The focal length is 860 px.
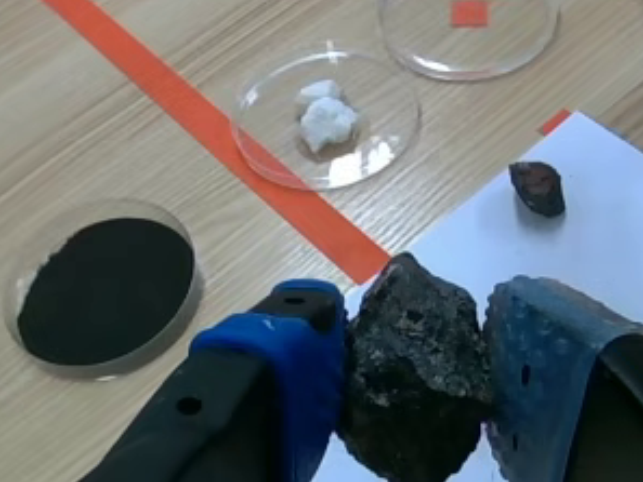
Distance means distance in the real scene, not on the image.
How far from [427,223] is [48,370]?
6.93 inches

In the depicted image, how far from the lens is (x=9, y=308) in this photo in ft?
1.27

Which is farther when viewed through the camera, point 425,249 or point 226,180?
point 226,180

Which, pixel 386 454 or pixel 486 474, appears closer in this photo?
pixel 386 454

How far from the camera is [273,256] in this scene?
0.38m

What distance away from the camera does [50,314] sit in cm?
37.8

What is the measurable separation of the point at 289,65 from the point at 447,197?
0.12 m

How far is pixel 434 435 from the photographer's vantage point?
139 mm

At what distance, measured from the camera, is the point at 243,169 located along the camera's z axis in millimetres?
415

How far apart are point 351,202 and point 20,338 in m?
0.16

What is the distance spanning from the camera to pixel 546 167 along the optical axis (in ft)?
1.20

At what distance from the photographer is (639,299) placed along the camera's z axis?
34.1cm

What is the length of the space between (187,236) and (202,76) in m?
0.11

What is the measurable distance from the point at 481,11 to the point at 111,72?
0.652 feet

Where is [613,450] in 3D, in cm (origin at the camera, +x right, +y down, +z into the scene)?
(3.8, 2.7, 10.6)

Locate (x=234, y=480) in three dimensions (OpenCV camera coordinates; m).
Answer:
(-0.011, 0.030, 0.105)

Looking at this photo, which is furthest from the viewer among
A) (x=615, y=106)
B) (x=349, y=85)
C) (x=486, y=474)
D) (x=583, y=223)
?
(x=349, y=85)

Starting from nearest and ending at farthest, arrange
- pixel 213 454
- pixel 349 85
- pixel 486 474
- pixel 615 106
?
1. pixel 213 454
2. pixel 486 474
3. pixel 615 106
4. pixel 349 85

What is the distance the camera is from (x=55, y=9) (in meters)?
0.51

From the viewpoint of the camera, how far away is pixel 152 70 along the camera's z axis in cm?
46.6

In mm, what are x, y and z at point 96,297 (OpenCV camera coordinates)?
(-99, 25, 379)

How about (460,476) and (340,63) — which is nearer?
(460,476)

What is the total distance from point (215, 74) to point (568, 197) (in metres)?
0.20
